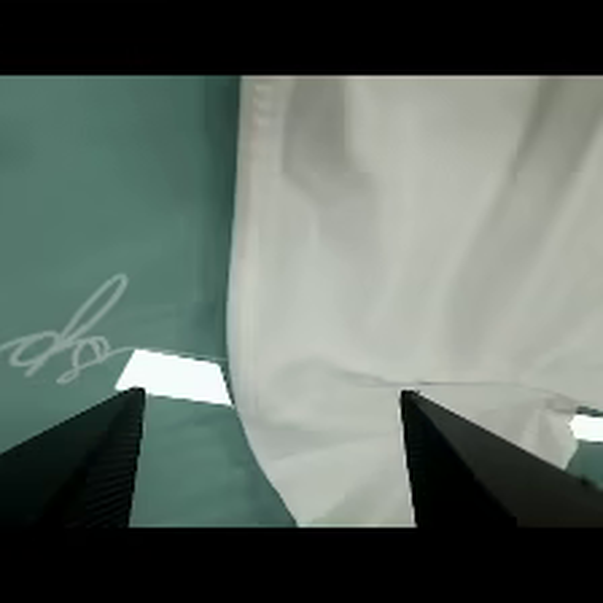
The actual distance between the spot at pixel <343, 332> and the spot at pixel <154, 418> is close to 0.085 meters.
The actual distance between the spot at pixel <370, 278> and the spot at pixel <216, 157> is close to 0.089 meters.
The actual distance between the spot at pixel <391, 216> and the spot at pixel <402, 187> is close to 0.012 meters.
